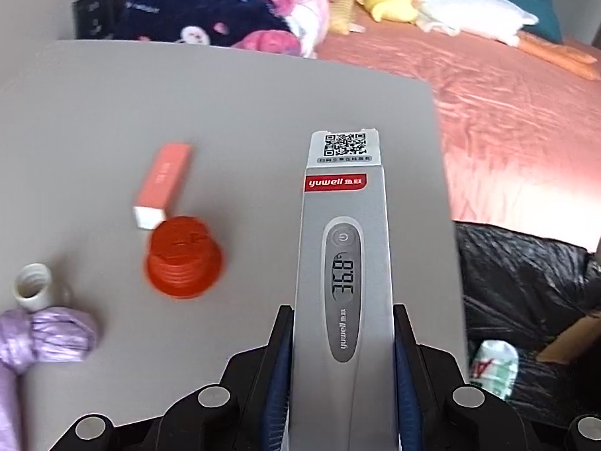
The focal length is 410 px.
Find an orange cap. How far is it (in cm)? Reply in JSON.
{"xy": [182, 265], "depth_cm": 19.1}
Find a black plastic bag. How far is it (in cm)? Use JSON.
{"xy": [527, 287], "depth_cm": 45.1}
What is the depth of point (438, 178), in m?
0.324
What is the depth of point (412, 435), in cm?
7.5
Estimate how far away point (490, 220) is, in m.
0.924
